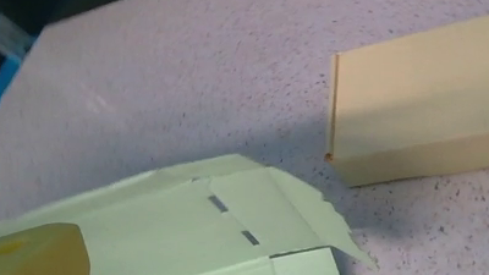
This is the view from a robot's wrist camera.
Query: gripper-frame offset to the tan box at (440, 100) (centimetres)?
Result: 8.5 centimeters right / 9.7 centimeters down / 22.5 centimeters forward
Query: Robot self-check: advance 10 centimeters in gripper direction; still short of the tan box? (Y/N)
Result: Y
